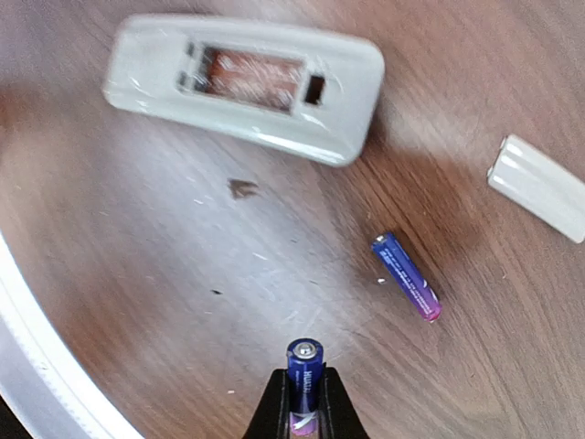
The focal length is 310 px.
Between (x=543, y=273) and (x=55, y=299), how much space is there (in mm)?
343

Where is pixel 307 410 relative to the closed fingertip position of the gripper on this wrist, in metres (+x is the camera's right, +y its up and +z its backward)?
(0.002, -0.004, 0.010)

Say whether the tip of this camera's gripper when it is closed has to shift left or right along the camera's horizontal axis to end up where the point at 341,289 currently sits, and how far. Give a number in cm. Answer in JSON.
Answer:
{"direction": "right", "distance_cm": 1.9}

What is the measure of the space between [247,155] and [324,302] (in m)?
0.077

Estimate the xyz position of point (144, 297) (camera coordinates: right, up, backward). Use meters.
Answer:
(-0.094, -0.049, -0.172)

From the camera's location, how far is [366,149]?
123 millimetres

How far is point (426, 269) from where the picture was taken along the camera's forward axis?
5.00 inches

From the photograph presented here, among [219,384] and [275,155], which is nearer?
[275,155]

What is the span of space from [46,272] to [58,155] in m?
0.107

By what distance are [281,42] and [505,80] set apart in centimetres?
9.4

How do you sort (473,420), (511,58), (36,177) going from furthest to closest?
1. (36,177)
2. (473,420)
3. (511,58)

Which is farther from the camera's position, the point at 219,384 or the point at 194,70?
the point at 219,384

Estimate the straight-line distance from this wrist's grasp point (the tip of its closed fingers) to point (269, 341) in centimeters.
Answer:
6.6

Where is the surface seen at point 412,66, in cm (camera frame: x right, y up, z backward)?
(4.7, 6.2, -11.1)

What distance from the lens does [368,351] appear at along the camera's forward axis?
142 millimetres

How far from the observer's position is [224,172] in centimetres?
14.1

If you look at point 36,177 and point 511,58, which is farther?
point 36,177

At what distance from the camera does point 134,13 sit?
0.135 metres

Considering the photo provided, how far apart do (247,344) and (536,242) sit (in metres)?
0.155

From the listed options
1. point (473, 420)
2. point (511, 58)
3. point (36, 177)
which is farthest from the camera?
point (36, 177)

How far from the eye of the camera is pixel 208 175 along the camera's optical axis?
143mm

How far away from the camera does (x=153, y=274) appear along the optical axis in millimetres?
165

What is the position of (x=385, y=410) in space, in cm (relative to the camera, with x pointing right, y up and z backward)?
(5.0, -10.9, -14.8)

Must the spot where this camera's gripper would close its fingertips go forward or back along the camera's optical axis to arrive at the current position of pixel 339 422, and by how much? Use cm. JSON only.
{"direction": "back", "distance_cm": 3.1}

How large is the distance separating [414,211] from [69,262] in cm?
23.2

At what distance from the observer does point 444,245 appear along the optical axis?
0.403 feet

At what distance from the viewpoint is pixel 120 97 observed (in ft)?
0.417
